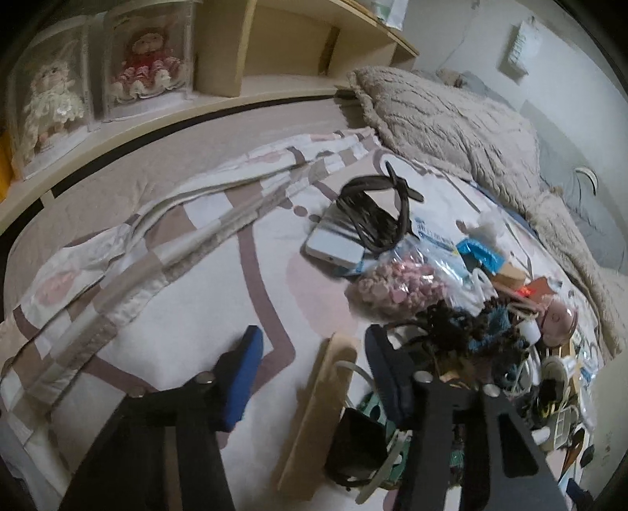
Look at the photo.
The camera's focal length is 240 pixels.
camera range to the tan flat board seen at [320, 409] (m): 0.109
camera-to-small black pouch seen at [355, 444] distance (m): 0.086
the small black pouch seen at [355, 444] → the tan flat board seen at [320, 409] length (m): 0.028
